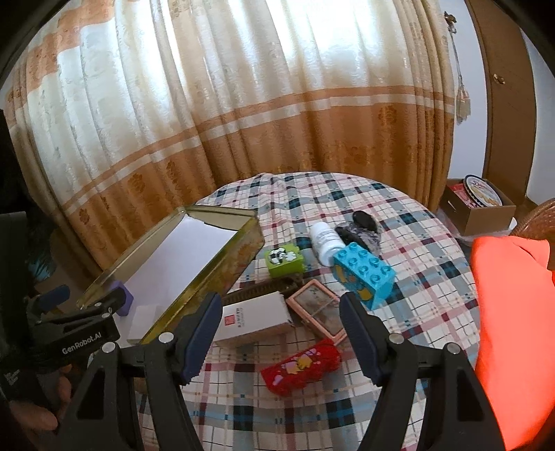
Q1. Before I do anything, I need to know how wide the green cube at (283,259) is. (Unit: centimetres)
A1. 4.3

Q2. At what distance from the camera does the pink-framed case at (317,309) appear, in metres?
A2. 0.197

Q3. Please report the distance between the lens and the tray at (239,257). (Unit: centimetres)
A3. 27.1

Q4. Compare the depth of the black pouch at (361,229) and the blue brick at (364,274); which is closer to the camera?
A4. blue brick

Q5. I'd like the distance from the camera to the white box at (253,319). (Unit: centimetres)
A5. 19.3

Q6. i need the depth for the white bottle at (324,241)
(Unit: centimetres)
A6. 24.4

